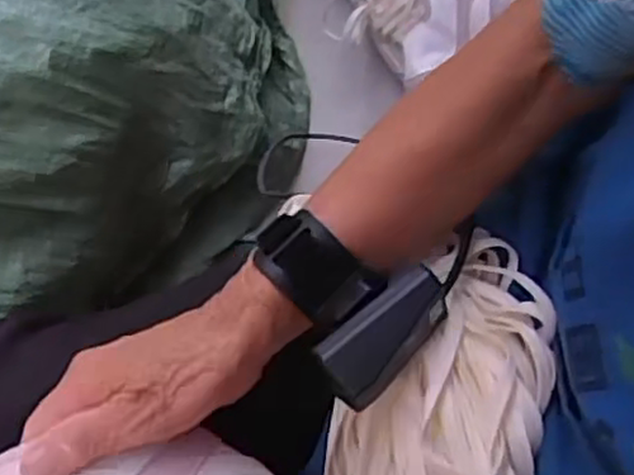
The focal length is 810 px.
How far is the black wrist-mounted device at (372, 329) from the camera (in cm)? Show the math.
Opposite edges: (330, 387), (445, 286)
True size ~ 7.2 cm
Size in pixels = sqrt((445 - 330)**2 + (387 - 286)**2) = 153 px
Distance from the camera = focal length * true size / size in pixels = 810 * 7.2 / 153 = 38.1 cm
